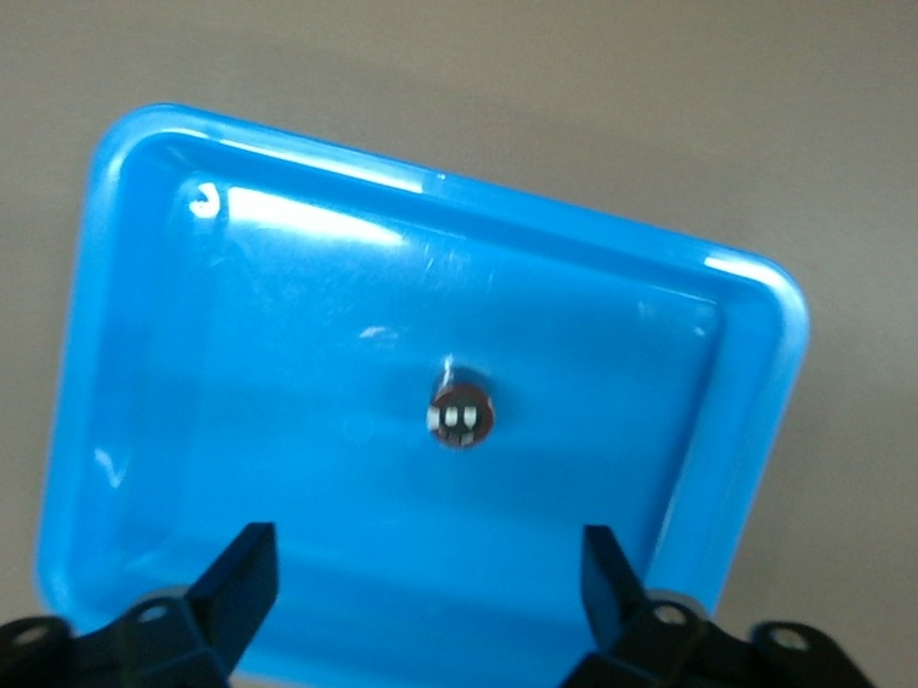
Q1. What distance is the capacitor seen at (462, 416) from the robot's fingertips?
1: 4.8 cm
2: 9.0 cm
A1. 2

